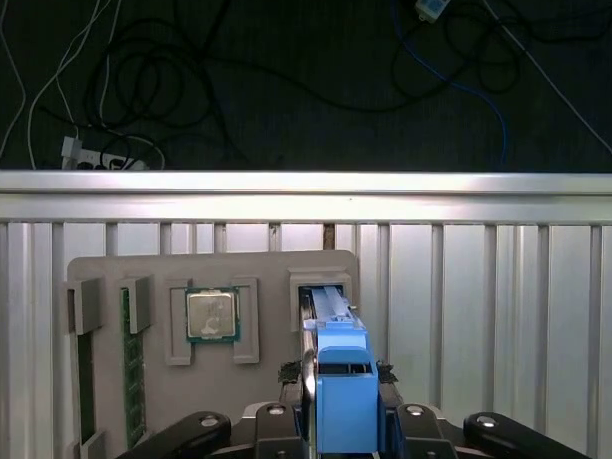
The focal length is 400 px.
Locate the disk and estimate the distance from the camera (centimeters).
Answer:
(344, 396), 12.7 centimeters

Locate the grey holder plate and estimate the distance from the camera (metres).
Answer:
(270,271), 0.282 metres

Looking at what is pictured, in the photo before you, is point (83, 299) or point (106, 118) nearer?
point (83, 299)

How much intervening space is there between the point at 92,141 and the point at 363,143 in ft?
2.469

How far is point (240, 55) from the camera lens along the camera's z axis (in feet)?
3.570

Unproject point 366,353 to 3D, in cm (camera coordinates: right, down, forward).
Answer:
(2.0, 4.1, 13.2)

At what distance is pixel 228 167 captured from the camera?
3.575ft

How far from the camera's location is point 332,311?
0.180m

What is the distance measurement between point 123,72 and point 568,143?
1262 millimetres

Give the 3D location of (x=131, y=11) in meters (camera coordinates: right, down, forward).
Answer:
(-0.484, -0.605, 1.093)

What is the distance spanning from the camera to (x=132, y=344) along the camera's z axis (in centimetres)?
26.4

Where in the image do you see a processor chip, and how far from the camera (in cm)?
(211,314), 26.8 cm

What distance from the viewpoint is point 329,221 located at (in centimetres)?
28.9

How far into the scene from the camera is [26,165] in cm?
110.5

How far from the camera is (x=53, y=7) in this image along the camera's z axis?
1.102 meters

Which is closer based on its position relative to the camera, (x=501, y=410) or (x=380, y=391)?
(x=380, y=391)

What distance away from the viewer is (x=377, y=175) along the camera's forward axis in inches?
11.30

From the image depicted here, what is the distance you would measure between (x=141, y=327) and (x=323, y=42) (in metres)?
1.019

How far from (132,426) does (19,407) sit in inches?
3.80

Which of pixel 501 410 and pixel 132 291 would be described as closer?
pixel 132 291
